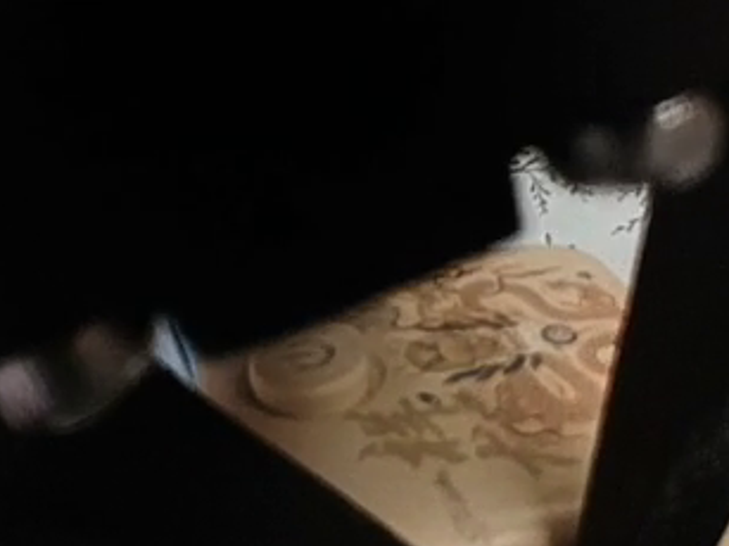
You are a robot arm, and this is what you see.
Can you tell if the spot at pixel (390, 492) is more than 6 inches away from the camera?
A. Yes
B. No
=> B. No
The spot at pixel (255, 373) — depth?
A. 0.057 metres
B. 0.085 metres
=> B. 0.085 metres
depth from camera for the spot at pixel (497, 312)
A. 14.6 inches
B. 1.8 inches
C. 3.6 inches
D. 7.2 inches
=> C. 3.6 inches
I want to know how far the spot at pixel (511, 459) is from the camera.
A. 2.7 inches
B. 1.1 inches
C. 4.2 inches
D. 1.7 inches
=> A. 2.7 inches
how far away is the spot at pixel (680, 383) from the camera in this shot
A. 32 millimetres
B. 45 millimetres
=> B. 45 millimetres
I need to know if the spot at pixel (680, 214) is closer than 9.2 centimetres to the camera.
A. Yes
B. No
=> A. Yes
